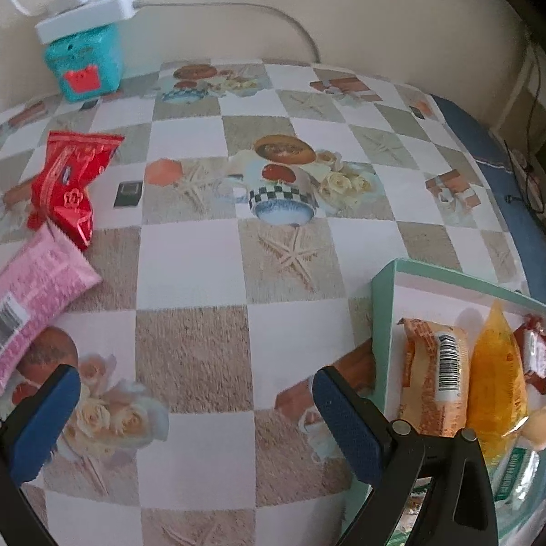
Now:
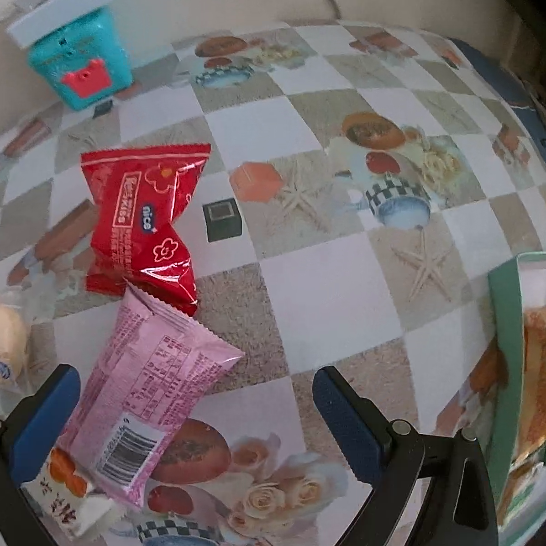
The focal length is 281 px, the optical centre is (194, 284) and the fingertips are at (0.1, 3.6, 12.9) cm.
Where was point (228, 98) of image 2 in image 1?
[175, 112]
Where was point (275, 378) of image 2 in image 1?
[124, 309]
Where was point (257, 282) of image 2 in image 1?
[135, 239]
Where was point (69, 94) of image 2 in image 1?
[67, 88]
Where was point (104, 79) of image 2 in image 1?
[94, 82]
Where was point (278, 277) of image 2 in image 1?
[153, 239]
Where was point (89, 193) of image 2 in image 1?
[44, 158]
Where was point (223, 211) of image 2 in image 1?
[131, 188]
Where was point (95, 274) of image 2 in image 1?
[33, 213]
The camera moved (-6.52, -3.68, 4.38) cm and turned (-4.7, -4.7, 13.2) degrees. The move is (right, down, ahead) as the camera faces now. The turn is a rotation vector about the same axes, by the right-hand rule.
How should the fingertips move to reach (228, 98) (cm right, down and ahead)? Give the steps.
In image 1: (175, 112)
Lens distortion: too large to triangulate
Depth ≈ 18.2 cm
Right of the camera ≈ 2.6 cm
Down from the camera ≈ -14.3 cm
Offset = (right, down, depth) - fingertips = (2.6, -14.3, 18.2) - (0.1, 3.6, 12.9) = (2.5, -17.9, 5.3) cm
Would the fingertips close on that exact spot? no
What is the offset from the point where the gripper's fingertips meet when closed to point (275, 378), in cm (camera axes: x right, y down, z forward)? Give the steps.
In image 1: (124, 309)
Lens distortion: small
Corrected for the turn = (124, 309) rotated by (4.7, 4.7, -13.2) degrees = (153, 298)
Parallax in x = 153 - 275 = -122 px
Pixels from centre = 153 - 194 = -41 px
Depth = (focal length * move right - pixels from centre * move ahead) / parallax = (281 * (-6.52) - (-41) * 4.38) / (-122) = (-1832.12 - (-179.58)) / (-122) = -1652.54 / (-122) = 13.5 cm
Right of the camera ≈ 4.2 cm
Down from the camera ≈ 4.9 cm
Offset = (right, down, depth) - fingertips = (4.2, 4.9, 13.5) - (0.1, 3.6, 12.9) = (4.1, 1.3, 0.6) cm
Would the fingertips close on that exact spot? maybe
